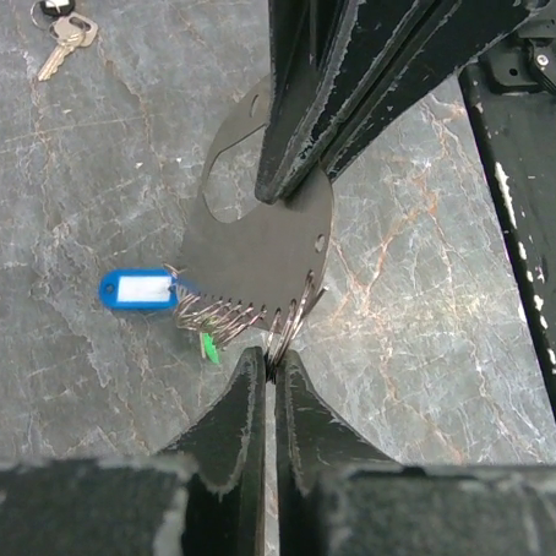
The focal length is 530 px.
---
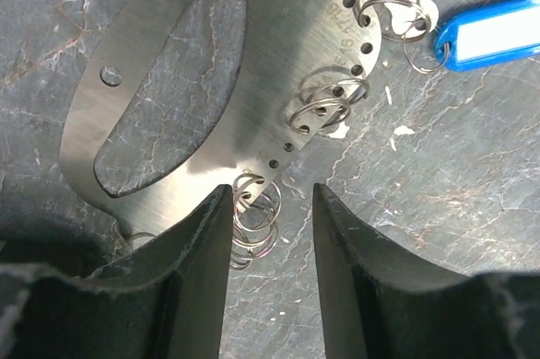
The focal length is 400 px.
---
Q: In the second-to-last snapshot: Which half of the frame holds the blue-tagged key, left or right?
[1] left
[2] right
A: 1
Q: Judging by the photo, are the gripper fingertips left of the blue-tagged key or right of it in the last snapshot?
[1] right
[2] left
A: 2
